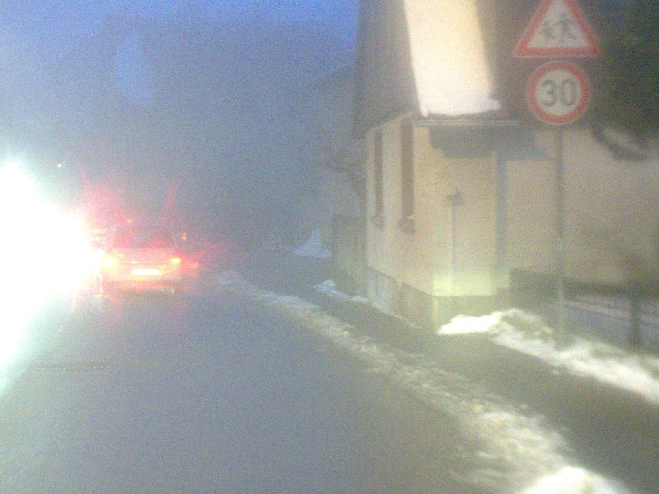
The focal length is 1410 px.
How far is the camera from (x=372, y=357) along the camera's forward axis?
583 inches

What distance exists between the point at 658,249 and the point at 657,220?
0.35 meters

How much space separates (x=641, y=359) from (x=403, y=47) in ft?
28.6

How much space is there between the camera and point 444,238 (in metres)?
16.4

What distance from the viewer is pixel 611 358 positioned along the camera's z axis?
12558 mm

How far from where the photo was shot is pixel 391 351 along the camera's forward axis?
14996 mm

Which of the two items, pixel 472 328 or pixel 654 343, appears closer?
pixel 654 343

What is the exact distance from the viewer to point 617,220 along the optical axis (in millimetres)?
16556

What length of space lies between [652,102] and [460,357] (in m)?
3.60

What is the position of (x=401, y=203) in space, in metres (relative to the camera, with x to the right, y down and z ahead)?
(1.04, -0.62, 20.34)

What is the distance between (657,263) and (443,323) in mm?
2613

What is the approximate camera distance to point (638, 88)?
513 inches

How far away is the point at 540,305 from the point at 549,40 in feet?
12.9

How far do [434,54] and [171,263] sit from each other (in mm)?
11055

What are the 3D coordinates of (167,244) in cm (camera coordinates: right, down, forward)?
(-308, -5, 2675)

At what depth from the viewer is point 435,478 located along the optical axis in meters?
8.16

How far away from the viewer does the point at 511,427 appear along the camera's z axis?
9401 mm

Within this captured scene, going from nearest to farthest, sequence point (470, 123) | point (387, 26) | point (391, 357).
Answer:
point (391, 357) → point (470, 123) → point (387, 26)

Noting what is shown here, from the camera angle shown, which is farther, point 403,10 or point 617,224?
point 403,10

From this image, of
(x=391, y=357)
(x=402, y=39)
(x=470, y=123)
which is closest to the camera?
(x=391, y=357)

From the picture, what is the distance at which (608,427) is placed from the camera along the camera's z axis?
9530 mm

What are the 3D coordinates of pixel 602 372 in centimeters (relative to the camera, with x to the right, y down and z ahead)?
(239, 109, 1236)

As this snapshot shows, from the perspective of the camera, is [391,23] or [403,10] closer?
[403,10]
